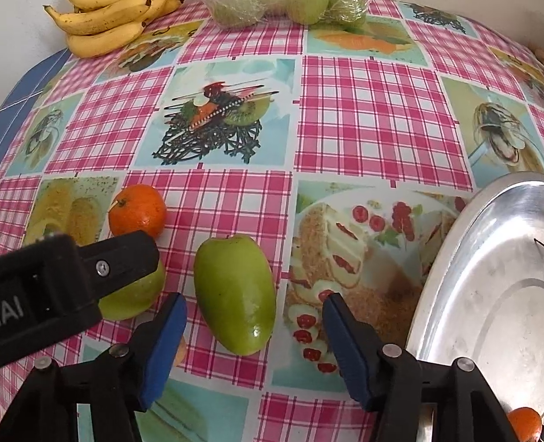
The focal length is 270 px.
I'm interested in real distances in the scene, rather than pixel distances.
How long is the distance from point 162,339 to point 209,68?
0.226 m

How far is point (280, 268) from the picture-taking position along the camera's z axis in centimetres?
14.2

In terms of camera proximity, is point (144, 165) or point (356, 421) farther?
point (144, 165)

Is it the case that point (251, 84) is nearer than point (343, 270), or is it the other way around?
point (343, 270)

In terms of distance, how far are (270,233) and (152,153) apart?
0.112 m

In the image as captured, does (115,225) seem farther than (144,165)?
No

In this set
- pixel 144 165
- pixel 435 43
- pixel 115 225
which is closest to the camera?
pixel 115 225

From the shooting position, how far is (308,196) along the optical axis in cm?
15.5

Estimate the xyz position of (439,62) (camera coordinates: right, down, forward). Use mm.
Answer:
(164, -152, 190)

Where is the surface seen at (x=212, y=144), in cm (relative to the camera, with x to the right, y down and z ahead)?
(-4.1, -5.3, 18.0)

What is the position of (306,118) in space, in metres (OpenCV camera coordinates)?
(0.025, -0.072, 0.179)

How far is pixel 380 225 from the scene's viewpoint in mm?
144

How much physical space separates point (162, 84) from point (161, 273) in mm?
185

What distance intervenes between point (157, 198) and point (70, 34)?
15.70 inches

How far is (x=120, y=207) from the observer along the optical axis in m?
0.135

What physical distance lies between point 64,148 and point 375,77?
0.303m

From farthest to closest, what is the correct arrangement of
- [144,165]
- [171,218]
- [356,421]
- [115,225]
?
[144,165] → [171,218] → [115,225] → [356,421]

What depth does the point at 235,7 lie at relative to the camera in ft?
0.676

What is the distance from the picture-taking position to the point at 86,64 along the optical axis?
286 millimetres

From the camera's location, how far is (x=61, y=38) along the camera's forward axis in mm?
342

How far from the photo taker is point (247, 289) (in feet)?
0.358

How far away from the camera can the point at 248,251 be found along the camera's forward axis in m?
0.117

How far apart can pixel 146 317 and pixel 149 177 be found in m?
0.097
